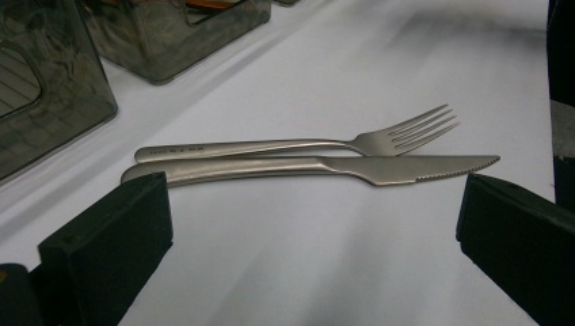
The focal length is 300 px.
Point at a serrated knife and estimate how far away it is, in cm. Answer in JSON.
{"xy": [385, 171], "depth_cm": 17.6}
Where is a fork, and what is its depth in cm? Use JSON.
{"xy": [389, 141], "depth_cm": 19.7}
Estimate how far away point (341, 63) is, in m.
0.262
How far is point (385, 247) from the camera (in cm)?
14.7
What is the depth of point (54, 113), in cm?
15.4
